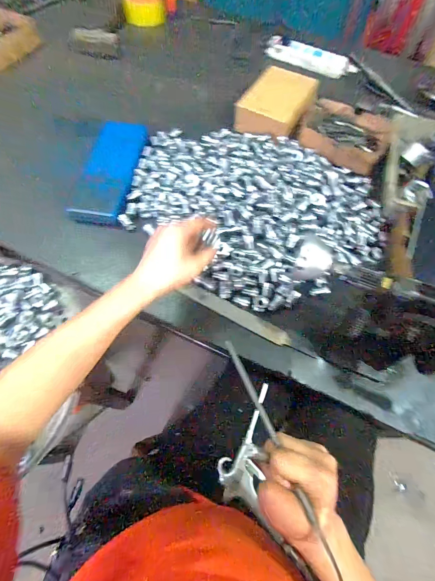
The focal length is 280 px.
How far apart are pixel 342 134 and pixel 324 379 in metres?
0.51

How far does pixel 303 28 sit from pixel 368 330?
2.610 feet

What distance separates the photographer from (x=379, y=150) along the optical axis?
1.930 ft

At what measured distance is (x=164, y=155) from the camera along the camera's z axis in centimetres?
58.8

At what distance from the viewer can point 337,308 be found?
17.61 inches

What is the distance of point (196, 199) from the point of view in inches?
19.75

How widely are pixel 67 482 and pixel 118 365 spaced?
0.496 ft

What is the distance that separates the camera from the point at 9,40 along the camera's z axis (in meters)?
0.74

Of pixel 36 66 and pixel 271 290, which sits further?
pixel 36 66

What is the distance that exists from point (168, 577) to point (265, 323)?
30.1 centimetres

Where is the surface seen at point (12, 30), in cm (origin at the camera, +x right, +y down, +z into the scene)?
(-54.0, -68.4, 74.7)

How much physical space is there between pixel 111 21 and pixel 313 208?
92.2cm

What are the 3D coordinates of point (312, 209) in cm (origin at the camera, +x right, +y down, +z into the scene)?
(16.9, -14.5, 50.5)

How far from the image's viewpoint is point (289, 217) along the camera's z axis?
1.603 ft

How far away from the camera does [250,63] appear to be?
0.78 m

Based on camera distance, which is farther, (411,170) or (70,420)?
(411,170)

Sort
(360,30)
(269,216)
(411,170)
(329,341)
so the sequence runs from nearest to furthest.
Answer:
(329,341), (269,216), (411,170), (360,30)

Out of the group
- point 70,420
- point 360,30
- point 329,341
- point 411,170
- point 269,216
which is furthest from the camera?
point 360,30

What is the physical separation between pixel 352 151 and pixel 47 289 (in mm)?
659

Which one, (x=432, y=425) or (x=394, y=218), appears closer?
(x=432, y=425)

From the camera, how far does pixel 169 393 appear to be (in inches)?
17.55

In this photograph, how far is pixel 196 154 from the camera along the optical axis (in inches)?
22.66

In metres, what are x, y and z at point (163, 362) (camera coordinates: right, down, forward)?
(-0.085, 0.113, 0.449)
